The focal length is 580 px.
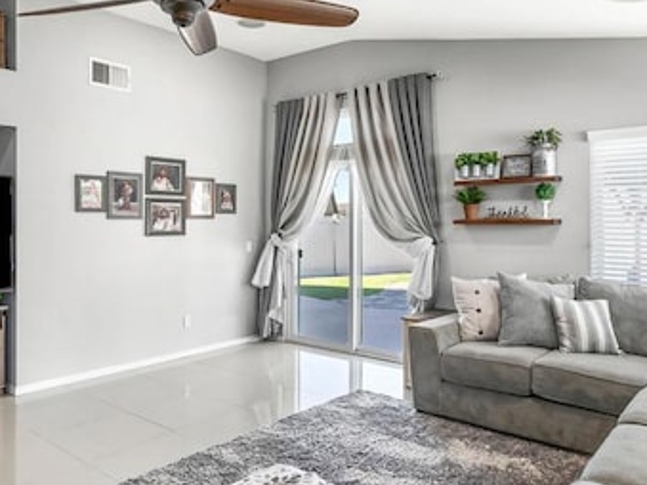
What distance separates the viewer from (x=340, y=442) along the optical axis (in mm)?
3620

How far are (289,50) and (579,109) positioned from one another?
9.72 ft

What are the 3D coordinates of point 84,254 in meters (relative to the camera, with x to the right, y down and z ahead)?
(-2.03, 0.10, 4.94)

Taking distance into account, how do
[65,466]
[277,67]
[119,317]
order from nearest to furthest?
[65,466]
[119,317]
[277,67]

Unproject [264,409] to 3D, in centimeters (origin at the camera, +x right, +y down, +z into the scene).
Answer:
(-43, 120, 427)

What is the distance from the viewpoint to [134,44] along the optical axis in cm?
518

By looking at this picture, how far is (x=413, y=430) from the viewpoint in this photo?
3.79 meters

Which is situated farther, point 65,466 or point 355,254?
point 355,254

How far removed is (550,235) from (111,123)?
385 centimetres

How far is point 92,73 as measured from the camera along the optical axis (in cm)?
490

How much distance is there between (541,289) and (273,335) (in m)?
3.28

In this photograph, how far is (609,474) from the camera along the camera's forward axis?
2075 millimetres

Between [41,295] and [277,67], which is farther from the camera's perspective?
[277,67]

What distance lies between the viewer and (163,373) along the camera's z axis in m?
5.20

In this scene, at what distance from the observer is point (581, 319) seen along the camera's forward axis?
12.5 ft

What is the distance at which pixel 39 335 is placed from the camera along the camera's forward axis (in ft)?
15.3

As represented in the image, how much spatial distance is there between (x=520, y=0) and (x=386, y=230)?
7.77ft

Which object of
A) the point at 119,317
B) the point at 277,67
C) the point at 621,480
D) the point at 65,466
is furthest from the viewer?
the point at 277,67

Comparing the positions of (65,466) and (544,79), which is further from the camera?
(544,79)

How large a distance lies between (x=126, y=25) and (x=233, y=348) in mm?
3315

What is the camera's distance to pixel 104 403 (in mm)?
4356

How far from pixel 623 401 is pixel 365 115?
3.40 m

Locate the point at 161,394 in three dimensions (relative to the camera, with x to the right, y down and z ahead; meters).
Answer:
(-1.27, 1.18, 4.60)
